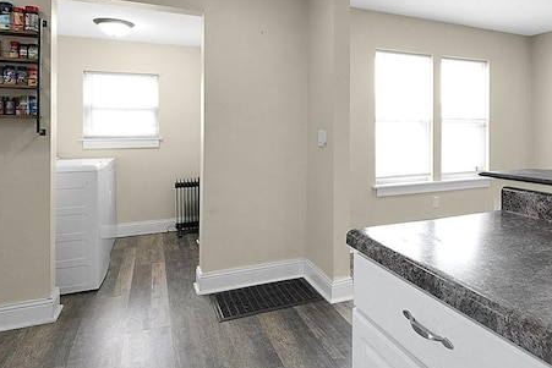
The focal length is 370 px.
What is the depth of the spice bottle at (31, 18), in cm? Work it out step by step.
Edges: (31, 6), (31, 30)
True size ~ 15.6 cm
Apparent size = 30 - 6 = 24 px
Distance = focal length * true size / apparent size = 370 * 15.6 / 24 = 240.5 cm
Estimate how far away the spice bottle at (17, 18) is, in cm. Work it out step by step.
Edges: (18, 6), (18, 30)
True size ~ 14.9 cm
Apparent size = 30 - 6 = 24 px
Distance = focal length * true size / apparent size = 370 * 14.9 / 24 = 229.7 cm
